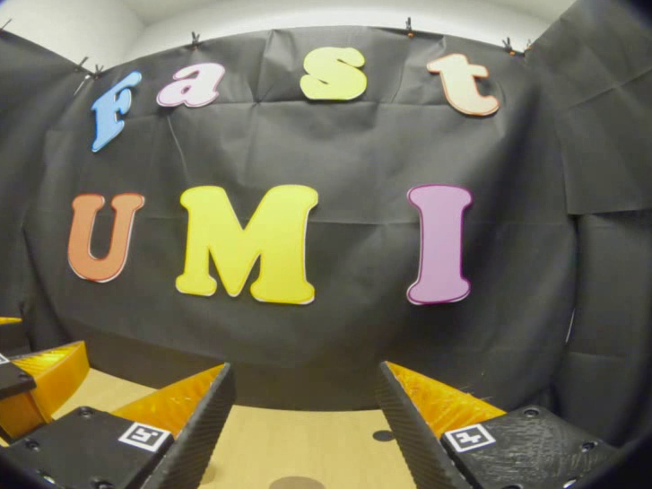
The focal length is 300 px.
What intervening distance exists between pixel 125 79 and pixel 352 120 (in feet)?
2.58

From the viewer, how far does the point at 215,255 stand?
0.64 m

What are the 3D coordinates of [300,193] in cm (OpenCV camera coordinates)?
(-5.6, -13.0, 63.5)

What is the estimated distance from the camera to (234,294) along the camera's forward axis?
25.01 inches

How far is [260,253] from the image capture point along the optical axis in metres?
0.64

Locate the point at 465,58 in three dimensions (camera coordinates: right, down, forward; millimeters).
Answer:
(433, -627, 621)

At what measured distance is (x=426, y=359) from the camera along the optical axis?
630 mm

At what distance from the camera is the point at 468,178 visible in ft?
2.00

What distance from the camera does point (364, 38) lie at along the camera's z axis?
64.0 cm

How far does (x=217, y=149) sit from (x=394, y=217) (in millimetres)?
463

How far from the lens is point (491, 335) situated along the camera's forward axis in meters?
0.62

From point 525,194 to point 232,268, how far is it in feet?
2.49

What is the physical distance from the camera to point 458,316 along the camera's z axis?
0.62 m

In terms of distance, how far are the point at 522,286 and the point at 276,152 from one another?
2.373ft

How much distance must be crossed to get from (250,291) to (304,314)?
0.449ft

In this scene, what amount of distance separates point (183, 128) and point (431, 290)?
769mm

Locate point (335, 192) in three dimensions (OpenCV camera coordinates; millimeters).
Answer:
(23, -131, 633)

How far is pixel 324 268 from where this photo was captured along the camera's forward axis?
2.073 ft
